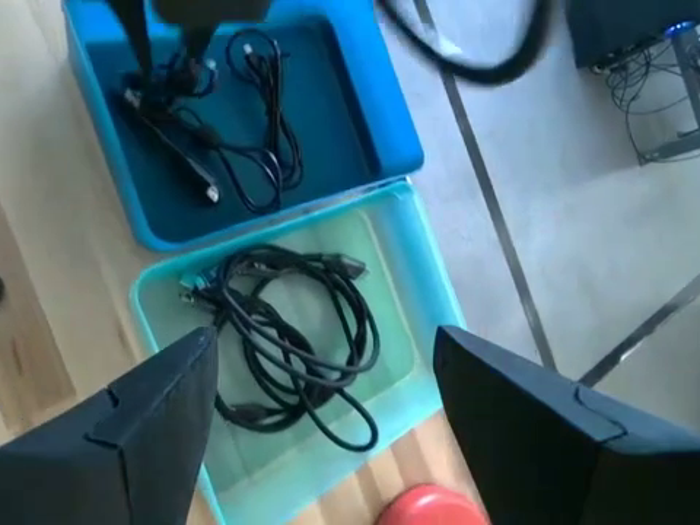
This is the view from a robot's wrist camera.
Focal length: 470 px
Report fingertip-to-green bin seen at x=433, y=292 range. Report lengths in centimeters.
34.4 centimeters, roughly.
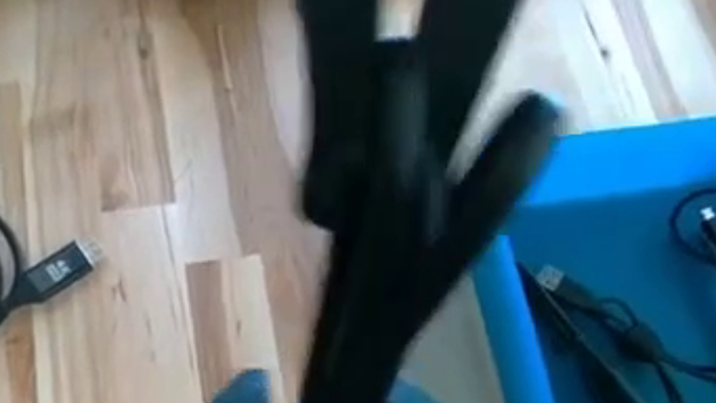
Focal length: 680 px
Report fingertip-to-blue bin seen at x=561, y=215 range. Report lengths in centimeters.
35.2 centimeters, roughly.
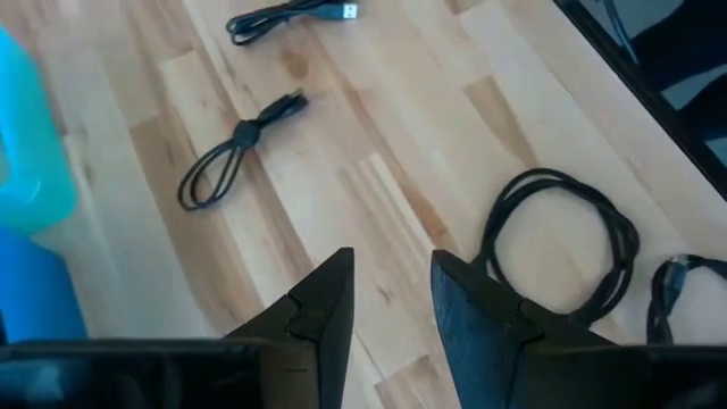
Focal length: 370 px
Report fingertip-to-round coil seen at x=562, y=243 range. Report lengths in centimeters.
22.8 centimeters, roughly.
